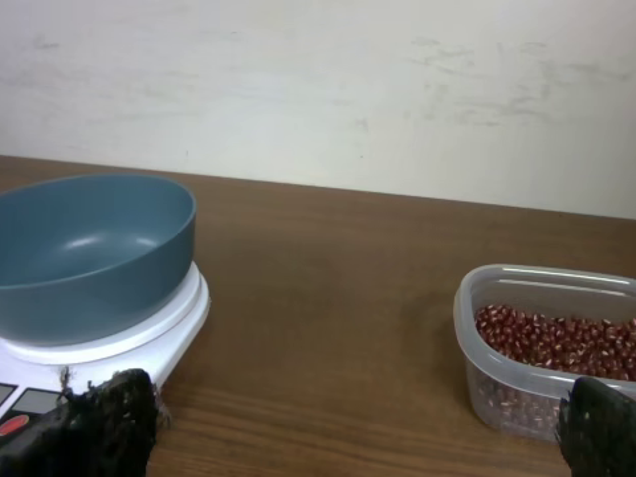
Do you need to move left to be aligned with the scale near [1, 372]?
yes

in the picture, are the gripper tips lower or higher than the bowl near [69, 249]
In the picture, the gripper tips appear lower than the bowl near [69, 249].

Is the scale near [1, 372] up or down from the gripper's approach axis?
In the tool frame, the vertical direction toward the scale near [1, 372] is down.

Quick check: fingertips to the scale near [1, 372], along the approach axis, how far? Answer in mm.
145 millimeters in the pointing direction.

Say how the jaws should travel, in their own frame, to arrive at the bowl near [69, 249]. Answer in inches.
Measured from the fingertips in the gripper frame, the bowl near [69, 249] lies 10.0 inches to the left, 3.5 inches down and 10.0 inches forward.

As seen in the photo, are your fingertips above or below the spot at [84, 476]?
In the photo, the fingertips are above the spot at [84, 476].

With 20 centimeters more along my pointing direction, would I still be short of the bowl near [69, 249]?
yes

